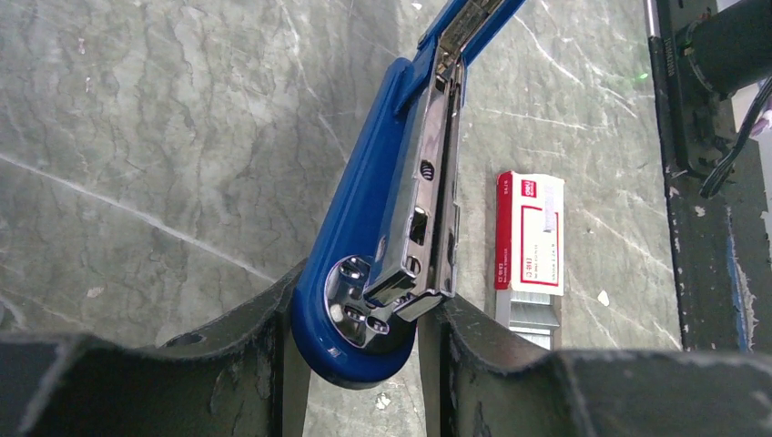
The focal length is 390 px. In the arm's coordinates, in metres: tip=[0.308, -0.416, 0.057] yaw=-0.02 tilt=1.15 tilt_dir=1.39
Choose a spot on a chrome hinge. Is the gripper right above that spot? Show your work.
Chrome hinge: at (369, 305)
Where the gripper would land: (368, 267)
Error right in the image ≈ -0.013 m
Error up in the image ≈ -0.015 m
Image right, in the arm's axes = (cos(yaw), sin(yaw)) = (cos(-0.02), sin(-0.02)) = (1.000, -0.020)
Image up, in the arm's axes = (-sin(yaw), cos(yaw)) = (0.020, 1.000)
Move = error right * image right + error up * image up = -0.013 * (1.000, -0.020) + (-0.015) * (0.020, 1.000) = (-0.013, -0.015) m
Target = tip + move = (0.308, -0.416) + (-0.013, -0.015) = (0.295, -0.431) m
Distance to move = sqrt((-0.013)^2 + (-0.015)^2) = 0.01985 m
Lined up (within 0.02 m)? 0.01985 < 0.02, so yes
